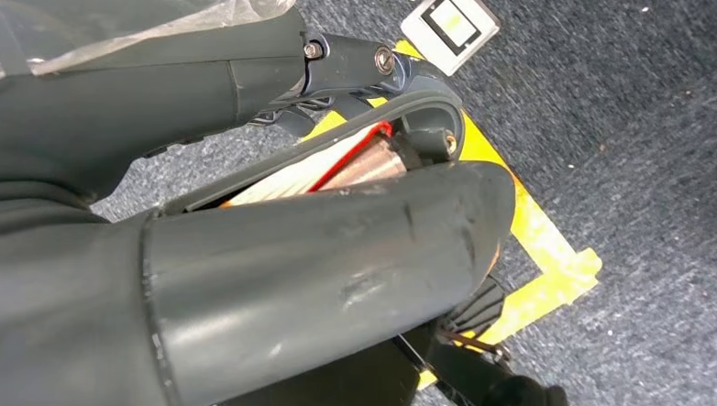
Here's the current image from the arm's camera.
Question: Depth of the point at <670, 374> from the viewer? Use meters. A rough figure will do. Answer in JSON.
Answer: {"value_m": 0.71}

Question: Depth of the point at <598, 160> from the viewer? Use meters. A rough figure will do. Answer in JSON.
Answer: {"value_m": 0.67}

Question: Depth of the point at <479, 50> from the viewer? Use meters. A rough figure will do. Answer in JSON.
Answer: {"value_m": 0.67}

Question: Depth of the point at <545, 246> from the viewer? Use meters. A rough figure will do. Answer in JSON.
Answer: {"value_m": 0.71}

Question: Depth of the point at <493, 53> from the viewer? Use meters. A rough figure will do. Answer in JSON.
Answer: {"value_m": 0.67}

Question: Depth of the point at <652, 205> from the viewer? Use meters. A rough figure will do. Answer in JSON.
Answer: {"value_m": 0.67}

